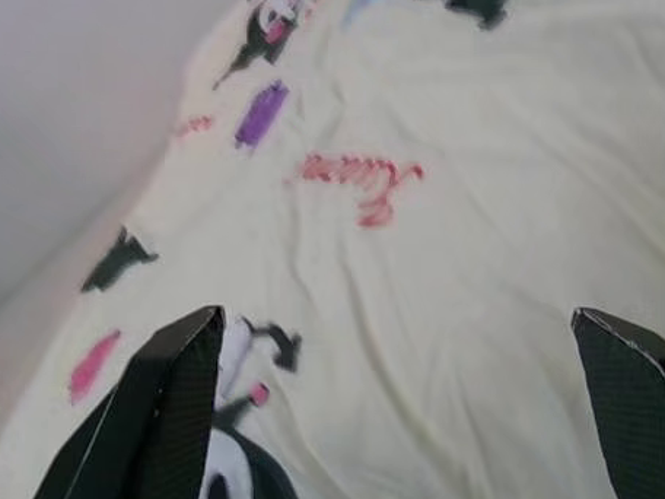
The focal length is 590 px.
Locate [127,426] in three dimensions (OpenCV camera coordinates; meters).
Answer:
(-0.026, 0.022, 0.074)

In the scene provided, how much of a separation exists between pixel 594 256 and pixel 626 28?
11.5 centimetres

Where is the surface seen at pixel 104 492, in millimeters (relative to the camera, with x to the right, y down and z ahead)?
(-25, 27, 66)

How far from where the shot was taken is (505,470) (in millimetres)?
183

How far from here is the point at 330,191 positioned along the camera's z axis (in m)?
0.348

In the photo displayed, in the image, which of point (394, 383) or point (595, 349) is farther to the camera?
point (394, 383)

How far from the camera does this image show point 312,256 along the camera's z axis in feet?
1.036

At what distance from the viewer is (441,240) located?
25.2cm

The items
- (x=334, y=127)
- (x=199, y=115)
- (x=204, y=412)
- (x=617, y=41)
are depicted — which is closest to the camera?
(x=204, y=412)

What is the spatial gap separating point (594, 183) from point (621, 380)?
13.9 centimetres

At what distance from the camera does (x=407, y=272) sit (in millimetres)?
255

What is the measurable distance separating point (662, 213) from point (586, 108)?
64mm

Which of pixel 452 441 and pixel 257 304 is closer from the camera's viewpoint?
pixel 452 441

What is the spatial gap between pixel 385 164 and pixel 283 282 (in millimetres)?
85

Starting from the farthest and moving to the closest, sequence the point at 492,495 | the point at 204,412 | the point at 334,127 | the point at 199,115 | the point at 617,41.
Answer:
the point at 199,115 → the point at 334,127 → the point at 617,41 → the point at 492,495 → the point at 204,412

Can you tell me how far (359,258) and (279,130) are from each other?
10.73 inches

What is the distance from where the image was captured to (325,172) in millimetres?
370

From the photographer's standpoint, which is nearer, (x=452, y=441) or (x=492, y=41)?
(x=452, y=441)

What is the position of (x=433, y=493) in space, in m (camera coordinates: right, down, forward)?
(0.034, 0.081, 0.195)

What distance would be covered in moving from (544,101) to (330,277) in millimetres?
129

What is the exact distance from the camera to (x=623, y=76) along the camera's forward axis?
234 mm

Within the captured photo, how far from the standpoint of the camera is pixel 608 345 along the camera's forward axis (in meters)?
0.100

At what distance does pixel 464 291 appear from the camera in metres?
0.226
